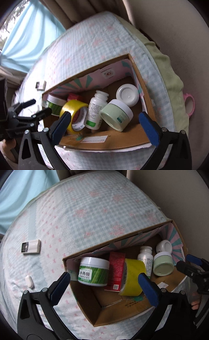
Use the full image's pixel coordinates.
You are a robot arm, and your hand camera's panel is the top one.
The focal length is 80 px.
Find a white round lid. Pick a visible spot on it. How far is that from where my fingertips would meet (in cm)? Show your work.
Where the fingertips would meet: pixel (105, 111), depth ≈ 12.9 cm
White round lid: pixel (127, 94), depth ≈ 17.4 cm
Forward = object depth − fingertip depth = 17.4 − 12.9 = 4.5 cm
Right of the fingertips ≈ 5.0 cm
Down from the fingertips ≈ -2.4 cm
Straight-line distance = √(forward² + right² + down²) = √(4.5² + 5.0² + (-2.4)²) = 7.1 cm
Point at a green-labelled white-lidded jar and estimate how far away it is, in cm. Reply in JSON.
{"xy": [54, 104], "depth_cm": 21.4}
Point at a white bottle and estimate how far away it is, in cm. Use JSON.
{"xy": [96, 112], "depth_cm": 19.5}
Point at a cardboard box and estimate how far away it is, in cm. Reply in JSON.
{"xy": [142, 83], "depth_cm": 12.0}
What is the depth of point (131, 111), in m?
0.153
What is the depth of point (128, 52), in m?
0.247
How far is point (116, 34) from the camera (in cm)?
28.7
